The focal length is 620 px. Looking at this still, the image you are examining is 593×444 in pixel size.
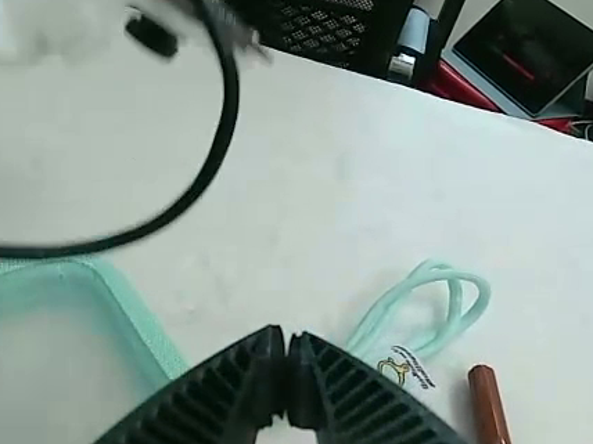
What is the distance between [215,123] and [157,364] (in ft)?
0.54

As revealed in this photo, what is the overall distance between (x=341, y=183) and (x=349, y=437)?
0.873ft

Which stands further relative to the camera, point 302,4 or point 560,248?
point 302,4

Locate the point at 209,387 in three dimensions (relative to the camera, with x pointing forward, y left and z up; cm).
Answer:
(11.1, 1.5, -2.9)

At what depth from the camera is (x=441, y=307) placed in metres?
0.30

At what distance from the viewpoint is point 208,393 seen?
0.11m

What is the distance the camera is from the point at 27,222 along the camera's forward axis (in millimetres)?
275

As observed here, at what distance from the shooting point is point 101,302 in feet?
0.83

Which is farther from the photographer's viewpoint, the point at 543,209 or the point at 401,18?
the point at 401,18

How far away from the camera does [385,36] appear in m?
0.72

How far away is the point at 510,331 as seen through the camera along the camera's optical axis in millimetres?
301

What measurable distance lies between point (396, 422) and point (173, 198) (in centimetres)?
22.9

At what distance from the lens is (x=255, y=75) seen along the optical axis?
414mm

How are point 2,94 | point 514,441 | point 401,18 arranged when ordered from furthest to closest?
point 401,18, point 2,94, point 514,441

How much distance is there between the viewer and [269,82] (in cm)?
41.1

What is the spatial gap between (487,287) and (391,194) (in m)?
0.08

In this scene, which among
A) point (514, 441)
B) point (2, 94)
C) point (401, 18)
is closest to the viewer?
point (514, 441)

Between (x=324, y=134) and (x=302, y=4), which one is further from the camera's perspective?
(x=302, y=4)

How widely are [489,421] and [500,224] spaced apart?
0.15 m

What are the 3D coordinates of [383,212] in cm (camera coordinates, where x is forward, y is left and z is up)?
(34.3, -4.8, 0.5)

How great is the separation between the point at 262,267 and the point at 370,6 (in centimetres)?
50.6

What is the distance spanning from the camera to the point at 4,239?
265 mm

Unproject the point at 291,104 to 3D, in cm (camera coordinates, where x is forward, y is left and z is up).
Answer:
(40.0, 0.3, 7.5)
